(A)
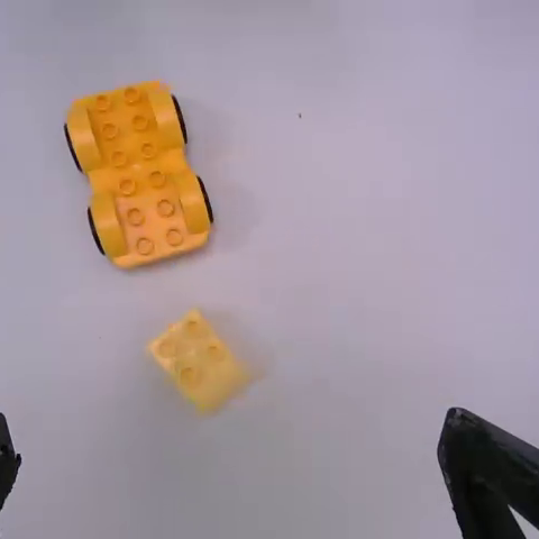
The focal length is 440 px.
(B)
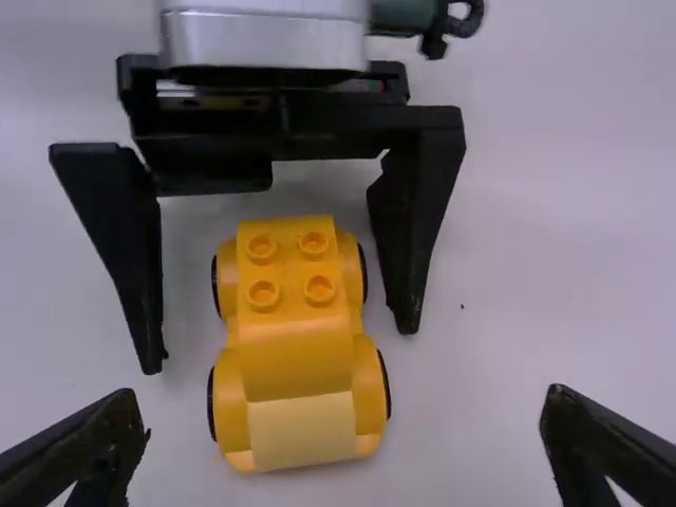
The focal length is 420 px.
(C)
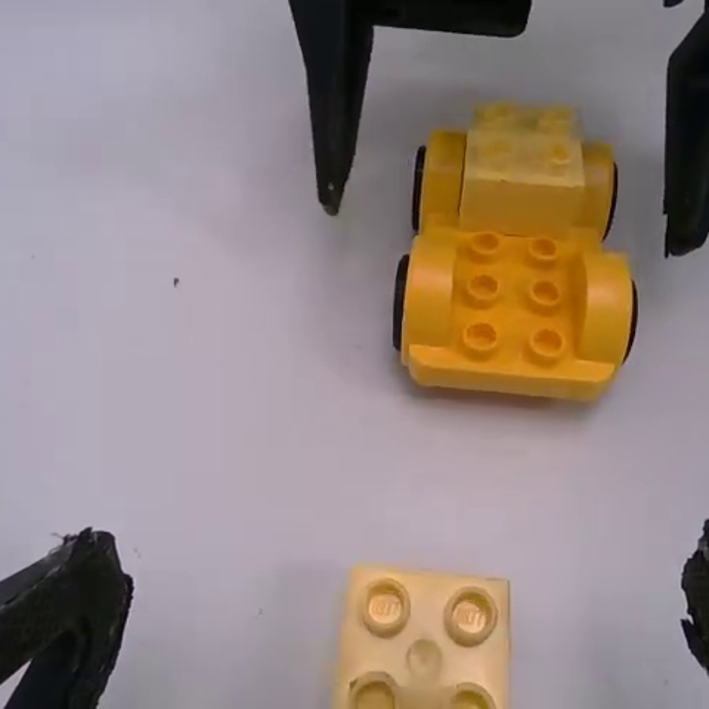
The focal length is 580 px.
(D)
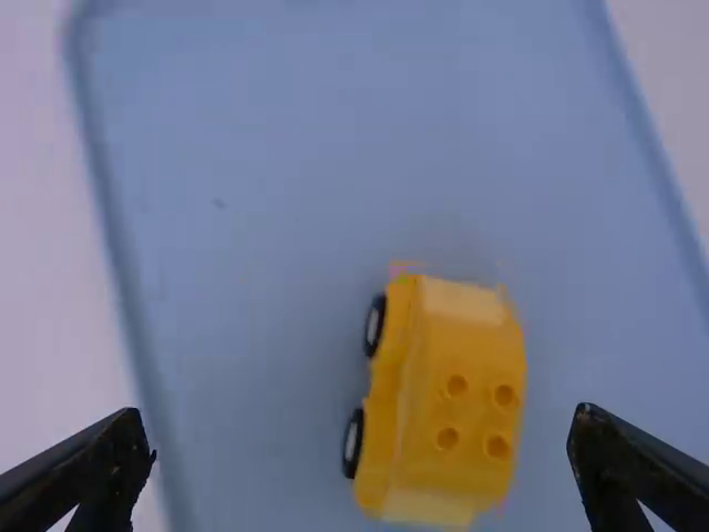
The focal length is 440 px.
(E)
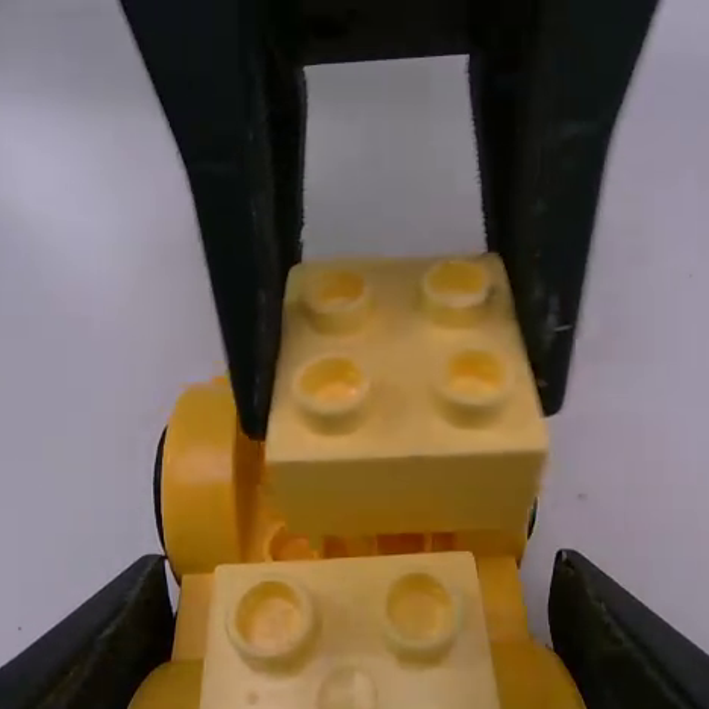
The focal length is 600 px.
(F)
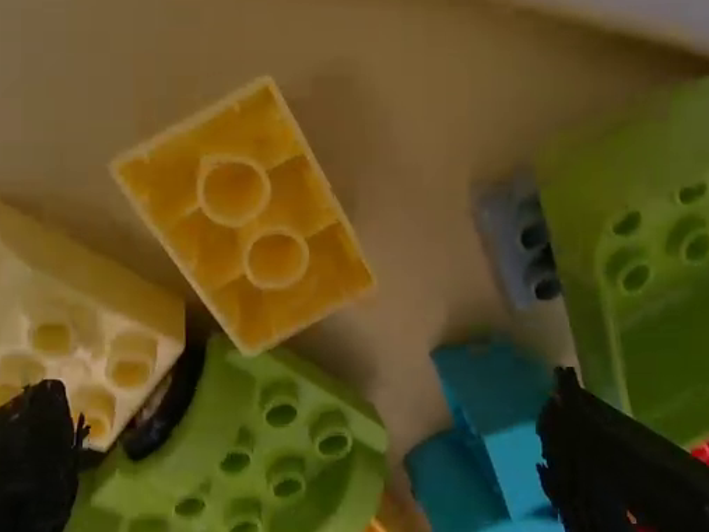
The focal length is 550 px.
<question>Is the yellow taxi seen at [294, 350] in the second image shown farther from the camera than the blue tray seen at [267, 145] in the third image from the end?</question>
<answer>no</answer>
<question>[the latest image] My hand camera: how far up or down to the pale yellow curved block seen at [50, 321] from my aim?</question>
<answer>up: 5 millimetres</answer>
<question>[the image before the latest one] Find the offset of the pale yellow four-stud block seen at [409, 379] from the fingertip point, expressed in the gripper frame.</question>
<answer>right: 6 millimetres, up: 39 millimetres, back: 3 millimetres</answer>
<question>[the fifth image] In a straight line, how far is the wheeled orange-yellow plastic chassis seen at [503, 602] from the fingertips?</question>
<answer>23 millimetres</answer>
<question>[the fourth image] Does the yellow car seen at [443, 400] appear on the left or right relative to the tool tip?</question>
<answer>right</answer>
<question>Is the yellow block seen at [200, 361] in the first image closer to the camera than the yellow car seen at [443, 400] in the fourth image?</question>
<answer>no</answer>
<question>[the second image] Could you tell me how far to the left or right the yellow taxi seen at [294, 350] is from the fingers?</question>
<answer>left: 14 millimetres</answer>
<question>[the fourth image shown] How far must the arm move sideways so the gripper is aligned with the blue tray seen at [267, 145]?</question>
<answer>left: 43 millimetres</answer>
